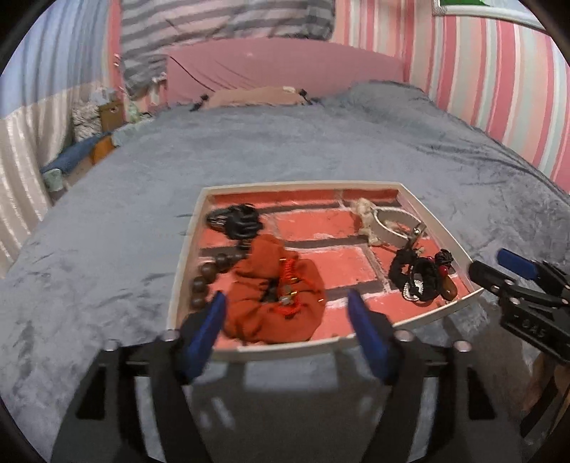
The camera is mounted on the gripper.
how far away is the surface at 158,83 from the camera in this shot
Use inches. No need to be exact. 50 inches
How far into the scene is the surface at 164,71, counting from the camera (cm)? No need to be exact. 120 centimeters
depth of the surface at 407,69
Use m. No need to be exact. 1.32 meters
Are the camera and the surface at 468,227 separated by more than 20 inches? No
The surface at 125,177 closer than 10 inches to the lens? No
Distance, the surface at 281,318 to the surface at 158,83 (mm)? 2017 millimeters
